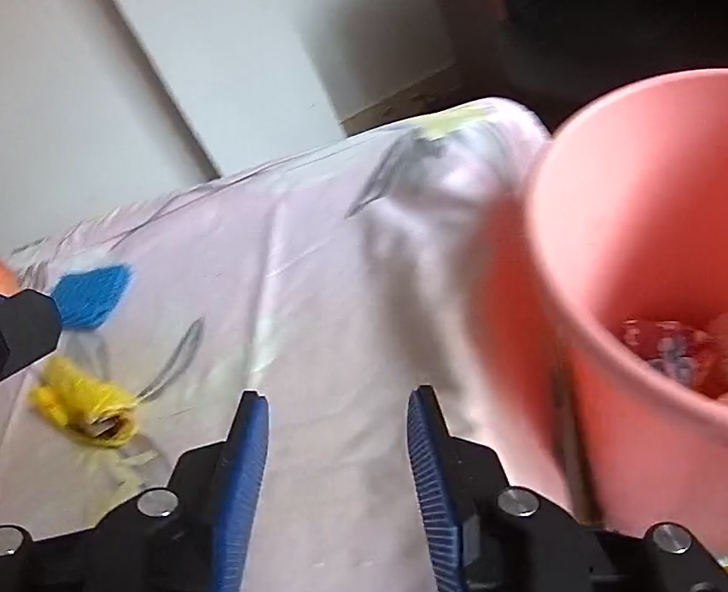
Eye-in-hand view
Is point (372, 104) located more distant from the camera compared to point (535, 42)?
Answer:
yes
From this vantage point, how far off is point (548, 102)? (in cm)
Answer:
71.8
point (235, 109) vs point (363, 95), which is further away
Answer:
point (363, 95)
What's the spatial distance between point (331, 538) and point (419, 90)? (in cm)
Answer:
134.0
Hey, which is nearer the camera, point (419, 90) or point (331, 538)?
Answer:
point (331, 538)
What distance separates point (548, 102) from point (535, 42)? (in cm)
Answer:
10.2
